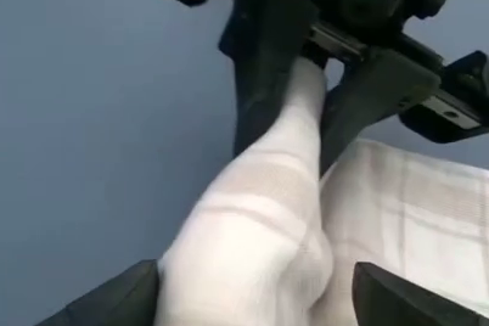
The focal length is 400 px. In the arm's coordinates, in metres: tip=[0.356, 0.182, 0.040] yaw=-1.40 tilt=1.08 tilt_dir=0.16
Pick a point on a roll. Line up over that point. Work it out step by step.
Roll: at (246, 254)
Going straight down, the gripper lands at: (260, 275)
Offset right in the picture ≈ -0.003 m
Offset up in the picture ≈ 0.004 m
Picture right, in the arm's axes = (cos(yaw), sin(yaw)) = (cos(-1.40), sin(-1.40)) = (0.170, -0.985)
Picture up, in the arm's axes = (-sin(yaw), cos(yaw)) = (0.985, 0.170)
Move = offset right × picture right + offset up × picture up = -0.003 × (0.170, -0.985) + 0.004 × (0.985, 0.170) = (0.003, 0.004) m
Goal = tip + move = (0.356, 0.182) + (0.003, 0.004) = (0.359, 0.186) m
Length of the move = √(0.003² + 0.004²) = 0.005 m
Lined up before the move (within 0.02 m)? 0.005 < 0.02, so yes
